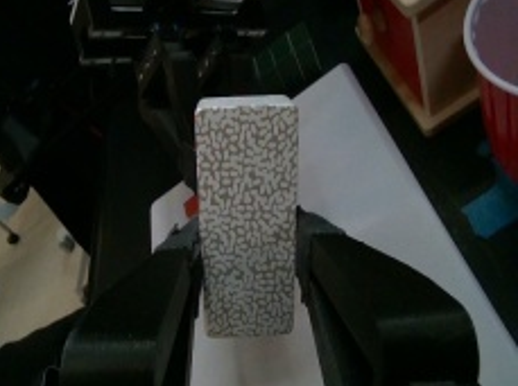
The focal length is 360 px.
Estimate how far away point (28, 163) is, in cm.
75.1
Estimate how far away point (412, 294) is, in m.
0.082
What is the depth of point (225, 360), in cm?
30.3
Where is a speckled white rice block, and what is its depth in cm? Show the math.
Position in the image: (247, 147)
Edge pixels: (200, 215), (295, 215)
Size in the image = 295 - 200 = 95 px
True size: about 3.4 cm
Depth = focal length * true size / size in the image = 360 * 3.4 / 95 = 12.9 cm
